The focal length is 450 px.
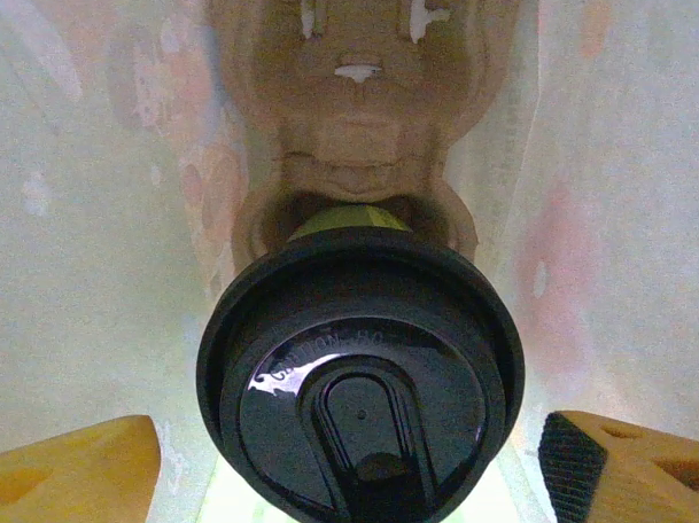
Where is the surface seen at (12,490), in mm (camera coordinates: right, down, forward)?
(-54, 37, 70)

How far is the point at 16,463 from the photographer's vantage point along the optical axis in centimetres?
7.0

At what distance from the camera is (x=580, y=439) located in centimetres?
7.9

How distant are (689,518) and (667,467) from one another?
0.055 feet

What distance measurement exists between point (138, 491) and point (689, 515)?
9.0 cm

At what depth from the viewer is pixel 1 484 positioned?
0.069 meters

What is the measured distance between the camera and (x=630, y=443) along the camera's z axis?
7.4 cm

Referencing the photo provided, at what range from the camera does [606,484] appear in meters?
0.072

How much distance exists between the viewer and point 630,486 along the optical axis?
2.58 inches

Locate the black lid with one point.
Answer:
(360, 393)

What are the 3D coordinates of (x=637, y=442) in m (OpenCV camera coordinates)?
(0.048, 0.030, 0.075)

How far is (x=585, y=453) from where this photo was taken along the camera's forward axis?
0.253ft

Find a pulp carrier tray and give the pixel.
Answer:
(360, 130)

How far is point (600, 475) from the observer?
7.3 cm

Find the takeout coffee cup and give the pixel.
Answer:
[349,219]
